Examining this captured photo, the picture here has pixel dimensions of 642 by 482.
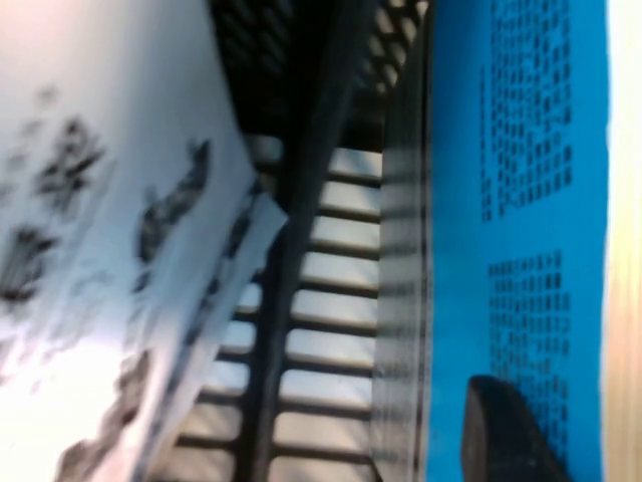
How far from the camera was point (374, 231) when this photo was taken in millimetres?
379

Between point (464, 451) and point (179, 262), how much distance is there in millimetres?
161

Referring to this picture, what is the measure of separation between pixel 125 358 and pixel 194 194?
0.223 feet

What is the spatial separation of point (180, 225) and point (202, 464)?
160mm

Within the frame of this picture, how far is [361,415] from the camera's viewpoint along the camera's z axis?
13.88 inches

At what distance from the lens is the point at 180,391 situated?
0.31 metres

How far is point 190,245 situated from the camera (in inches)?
10.11

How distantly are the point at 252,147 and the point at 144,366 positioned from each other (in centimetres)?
17.5

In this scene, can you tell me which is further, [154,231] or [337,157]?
[337,157]

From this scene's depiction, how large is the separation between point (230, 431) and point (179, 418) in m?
0.03

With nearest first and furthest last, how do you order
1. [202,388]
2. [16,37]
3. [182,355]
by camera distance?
1. [16,37]
2. [182,355]
3. [202,388]

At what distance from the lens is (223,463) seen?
0.34 m

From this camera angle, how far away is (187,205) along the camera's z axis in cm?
23.8

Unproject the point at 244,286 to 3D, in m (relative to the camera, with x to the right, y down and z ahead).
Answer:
(-0.044, 0.019, 0.358)

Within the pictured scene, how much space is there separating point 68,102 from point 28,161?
0.057ft

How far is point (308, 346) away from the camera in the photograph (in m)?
0.36

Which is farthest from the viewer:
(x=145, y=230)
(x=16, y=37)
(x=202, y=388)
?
(x=202, y=388)

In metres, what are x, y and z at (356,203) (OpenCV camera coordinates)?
(0.024, -0.032, 0.382)

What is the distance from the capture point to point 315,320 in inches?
14.26

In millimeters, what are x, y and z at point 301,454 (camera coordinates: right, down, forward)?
(-10, 113, 343)

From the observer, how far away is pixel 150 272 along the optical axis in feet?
0.73

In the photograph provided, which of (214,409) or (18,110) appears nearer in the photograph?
(18,110)

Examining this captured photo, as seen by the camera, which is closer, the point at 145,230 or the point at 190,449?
the point at 145,230
